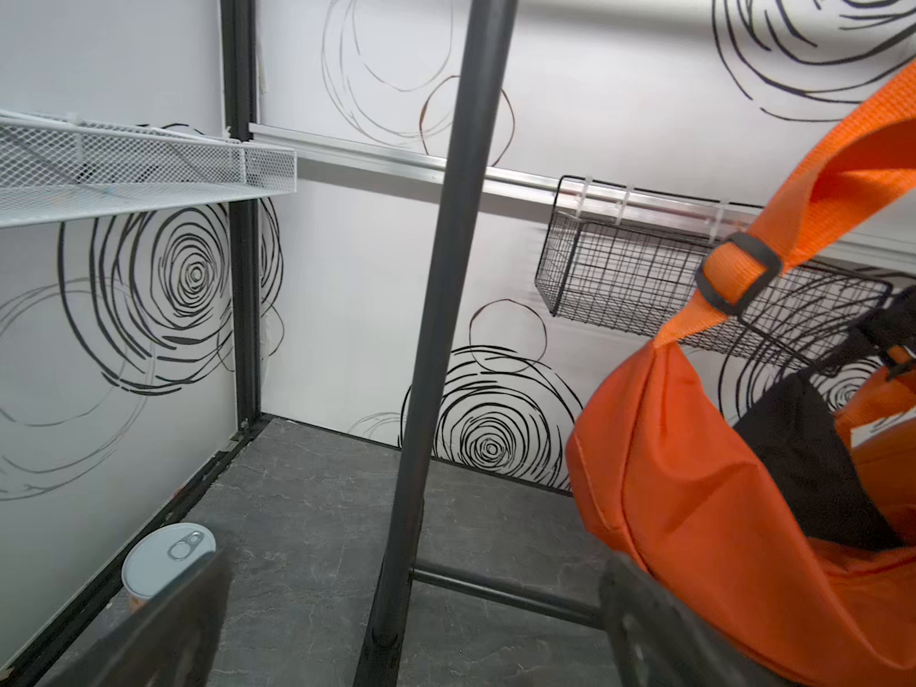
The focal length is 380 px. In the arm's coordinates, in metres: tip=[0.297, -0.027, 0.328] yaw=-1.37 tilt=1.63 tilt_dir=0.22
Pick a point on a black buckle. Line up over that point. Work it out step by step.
Black buckle: pixel (751, 244)
Going straight down, the gripper lands: below the image
Offset right in the image ≈ 0.141 m
Offset up in the image ≈ 0.111 m
Image right, in the arm's axes = (cos(yaw), sin(yaw)) = (cos(-1.37), sin(-1.37)) = (0.199, -0.980)
Image up, in the arm's axes = (-sin(yaw), cos(yaw)) = (0.980, 0.199)
Move = offset right × image right + offset up × image up = 0.141 × (0.199, -0.980) + 0.111 × (0.980, 0.199) = (0.137, -0.116) m
Target = tip + move = (0.297, -0.027) + (0.137, -0.116) = (0.434, -0.143) m
Length of the move = √(0.137² + (-0.116)²) = 0.180 m
Already lined up (within 0.02 m)? 0.180 ≥ 0.02, so no
